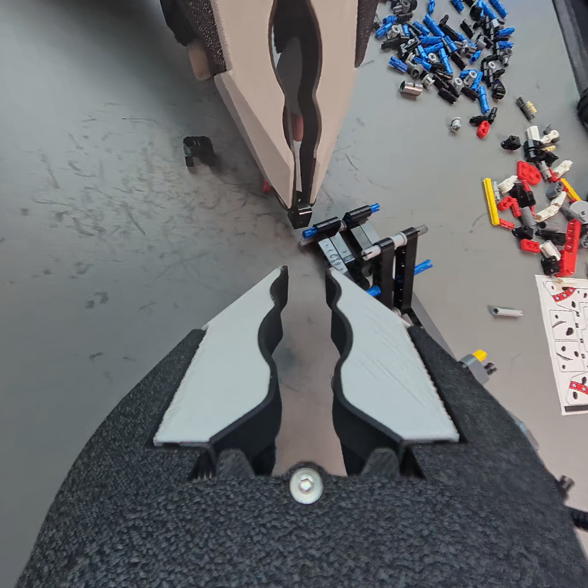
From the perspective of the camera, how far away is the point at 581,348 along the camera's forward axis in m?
0.217

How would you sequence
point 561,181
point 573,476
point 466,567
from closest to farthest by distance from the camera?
point 466,567, point 573,476, point 561,181

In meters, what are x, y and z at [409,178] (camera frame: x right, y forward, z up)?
(0.086, 0.212, 0.085)

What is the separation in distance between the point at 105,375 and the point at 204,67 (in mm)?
147

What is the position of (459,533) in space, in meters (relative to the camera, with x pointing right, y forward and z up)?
(0.027, 0.044, -0.038)

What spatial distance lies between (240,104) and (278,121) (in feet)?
0.057

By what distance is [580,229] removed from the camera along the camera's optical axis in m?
0.238

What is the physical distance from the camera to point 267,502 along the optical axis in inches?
1.93

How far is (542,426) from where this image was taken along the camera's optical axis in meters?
0.193

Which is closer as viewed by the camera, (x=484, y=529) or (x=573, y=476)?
(x=484, y=529)

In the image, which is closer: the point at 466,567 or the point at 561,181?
the point at 466,567

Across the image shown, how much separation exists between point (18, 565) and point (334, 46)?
25.0 cm

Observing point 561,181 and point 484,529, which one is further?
point 561,181

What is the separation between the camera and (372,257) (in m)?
0.144

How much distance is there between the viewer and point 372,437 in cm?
6.6

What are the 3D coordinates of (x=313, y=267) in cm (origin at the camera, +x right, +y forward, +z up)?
(1.3, 17.9, 1.6)

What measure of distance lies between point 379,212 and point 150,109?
0.154 meters

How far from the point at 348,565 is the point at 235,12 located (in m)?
0.159

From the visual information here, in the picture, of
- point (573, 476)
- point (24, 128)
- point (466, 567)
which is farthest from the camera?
point (573, 476)

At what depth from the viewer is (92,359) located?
142 millimetres

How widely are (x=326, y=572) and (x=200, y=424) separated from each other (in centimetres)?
3.8

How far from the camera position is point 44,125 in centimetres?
16.0

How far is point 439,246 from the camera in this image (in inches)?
8.09
